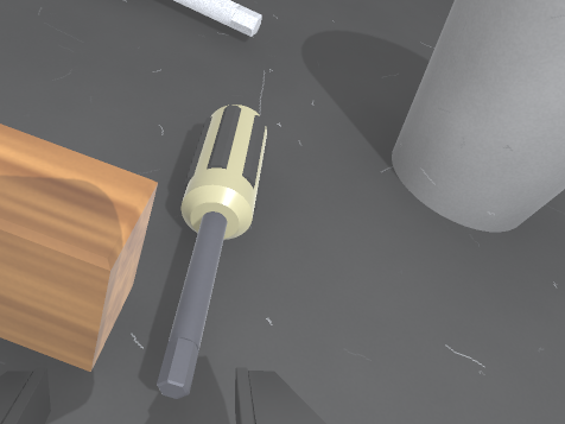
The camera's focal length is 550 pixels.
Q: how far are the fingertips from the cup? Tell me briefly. 0.124 metres from the fingertips.
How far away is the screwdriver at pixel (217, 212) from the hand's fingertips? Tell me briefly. About 0.052 metres from the screwdriver at pixel (217, 212).
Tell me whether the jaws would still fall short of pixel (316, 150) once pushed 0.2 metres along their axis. no
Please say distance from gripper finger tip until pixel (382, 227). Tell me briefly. 0.101 metres from the fingertips.
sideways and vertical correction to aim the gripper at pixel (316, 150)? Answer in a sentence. You'd go 0.049 metres right and 0.030 metres up.
